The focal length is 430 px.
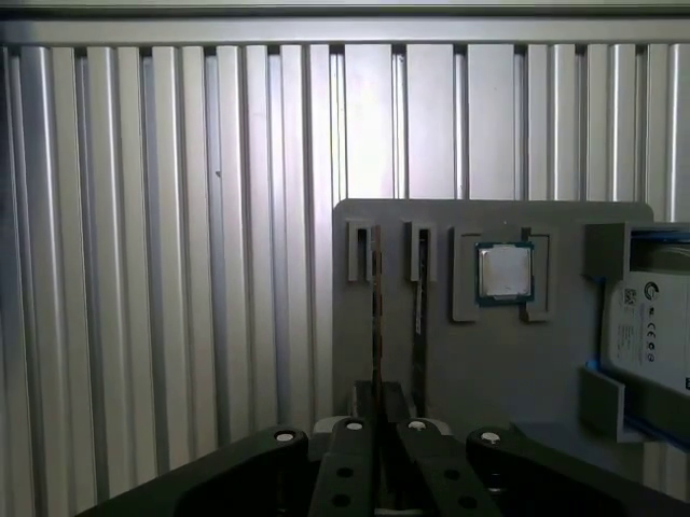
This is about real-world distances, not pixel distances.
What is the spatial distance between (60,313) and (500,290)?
27.5cm

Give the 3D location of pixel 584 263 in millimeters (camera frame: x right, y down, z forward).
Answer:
(152, 0, 269)

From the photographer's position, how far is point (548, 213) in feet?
0.879

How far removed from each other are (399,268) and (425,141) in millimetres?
82

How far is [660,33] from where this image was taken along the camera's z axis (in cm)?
27.2

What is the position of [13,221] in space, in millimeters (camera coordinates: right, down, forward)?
(-208, -26, 264)

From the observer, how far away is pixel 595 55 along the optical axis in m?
0.270

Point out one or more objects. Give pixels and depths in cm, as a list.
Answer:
- processor (504,271): 25.7 cm
- grey fixture plate (508,365): 27.2 cm
- hard drive (652,324): 22.7 cm
- bench (162,269): 26.8 cm

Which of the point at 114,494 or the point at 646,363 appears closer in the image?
the point at 646,363

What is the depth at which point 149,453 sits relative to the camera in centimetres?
27.4

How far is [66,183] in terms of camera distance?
0.264m

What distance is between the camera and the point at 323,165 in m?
0.268

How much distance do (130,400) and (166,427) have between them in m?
0.029

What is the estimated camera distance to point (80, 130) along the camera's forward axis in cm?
26.4

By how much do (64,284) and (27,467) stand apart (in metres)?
0.122

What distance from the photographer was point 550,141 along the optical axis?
0.892 ft

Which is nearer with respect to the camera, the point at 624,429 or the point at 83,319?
the point at 624,429

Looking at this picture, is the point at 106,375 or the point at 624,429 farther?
the point at 106,375
